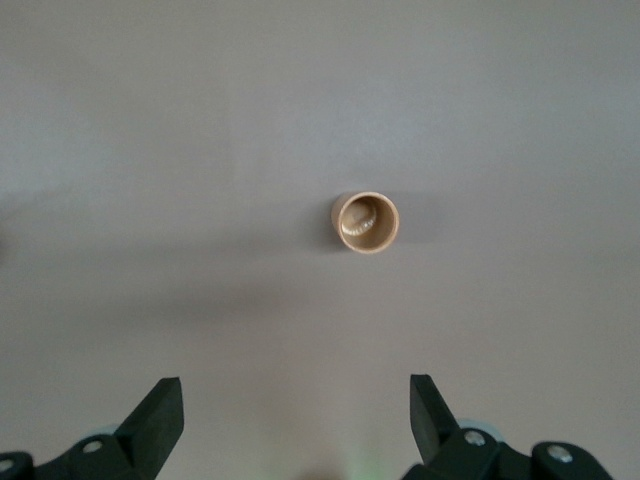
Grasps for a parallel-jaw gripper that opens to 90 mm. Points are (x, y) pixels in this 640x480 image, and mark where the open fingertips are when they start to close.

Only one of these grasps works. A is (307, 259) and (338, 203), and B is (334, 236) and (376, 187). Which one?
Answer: B

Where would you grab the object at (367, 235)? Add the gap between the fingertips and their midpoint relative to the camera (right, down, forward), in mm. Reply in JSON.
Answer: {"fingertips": [[357, 256], [400, 209]], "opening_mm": 88, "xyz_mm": [78, -12, 537]}

